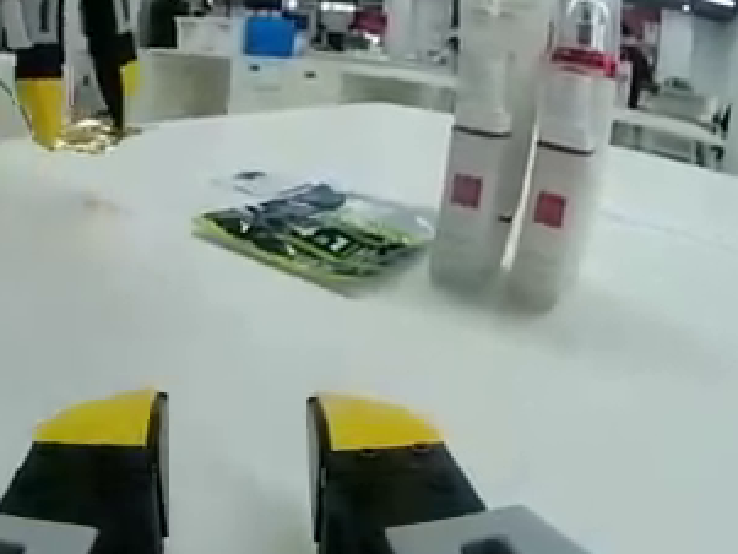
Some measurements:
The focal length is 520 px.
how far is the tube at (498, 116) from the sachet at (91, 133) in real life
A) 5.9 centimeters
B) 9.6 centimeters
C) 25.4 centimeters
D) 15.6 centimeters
C)
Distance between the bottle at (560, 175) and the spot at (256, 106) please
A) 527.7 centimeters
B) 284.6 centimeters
B)
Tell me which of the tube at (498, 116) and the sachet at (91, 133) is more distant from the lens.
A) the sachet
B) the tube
A)
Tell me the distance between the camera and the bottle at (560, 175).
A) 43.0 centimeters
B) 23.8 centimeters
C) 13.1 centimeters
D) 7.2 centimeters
B)
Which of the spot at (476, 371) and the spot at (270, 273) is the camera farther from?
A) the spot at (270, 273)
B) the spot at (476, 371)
A)
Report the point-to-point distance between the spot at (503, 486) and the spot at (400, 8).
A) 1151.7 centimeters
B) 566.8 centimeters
B)
